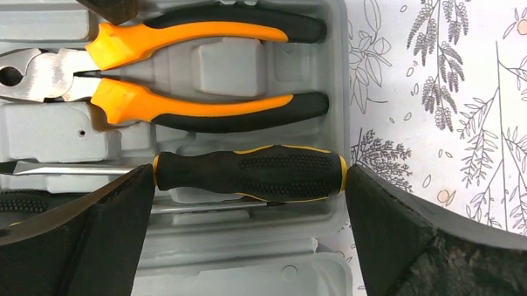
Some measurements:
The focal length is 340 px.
[request] Cutting away the image from the bottom up, is the pliers at pixel (35, 75) gone before the screwdriver at pixel (274, 173)?
[reply] no
[request] If the screwdriver at pixel (274, 173) tows the pliers at pixel (35, 75) behind it, which way is the pair heading in the image, left or right?
[reply] right
[request] Would denying that the pliers at pixel (35, 75) is to the left of the screwdriver at pixel (274, 173) be a mistake?
[reply] yes
